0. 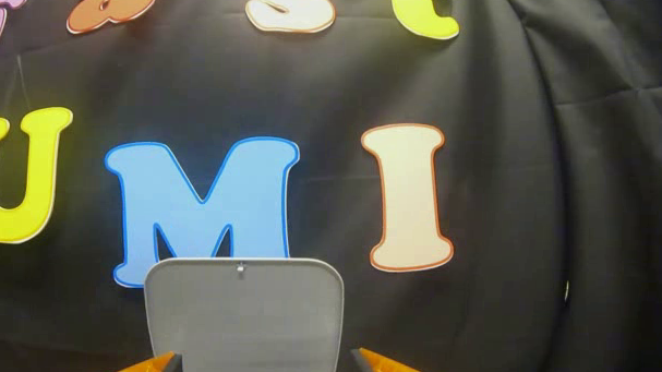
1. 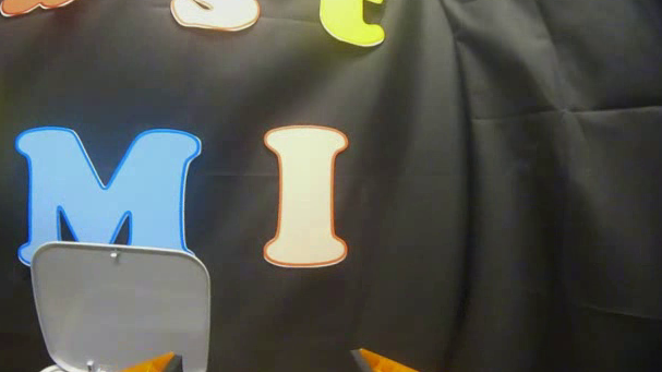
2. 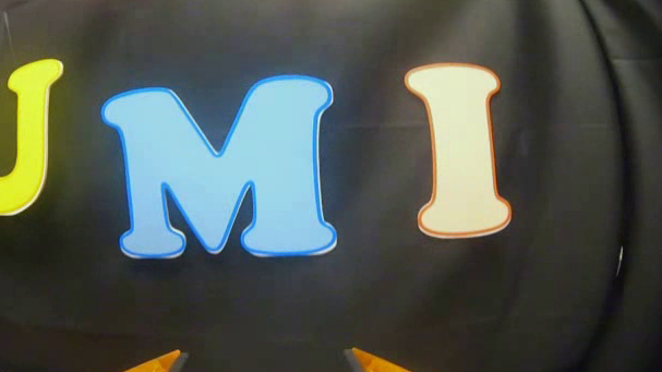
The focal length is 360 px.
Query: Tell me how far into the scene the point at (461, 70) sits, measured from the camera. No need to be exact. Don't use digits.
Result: five hundred five millimetres
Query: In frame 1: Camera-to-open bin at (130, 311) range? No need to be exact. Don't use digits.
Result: three hundred twelve millimetres
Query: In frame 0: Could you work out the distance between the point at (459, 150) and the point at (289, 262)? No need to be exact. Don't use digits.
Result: four hundred ninety-four millimetres
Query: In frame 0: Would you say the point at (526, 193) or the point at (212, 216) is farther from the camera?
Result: the point at (526, 193)
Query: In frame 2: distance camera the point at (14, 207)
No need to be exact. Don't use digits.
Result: three hundred ninety-three millimetres
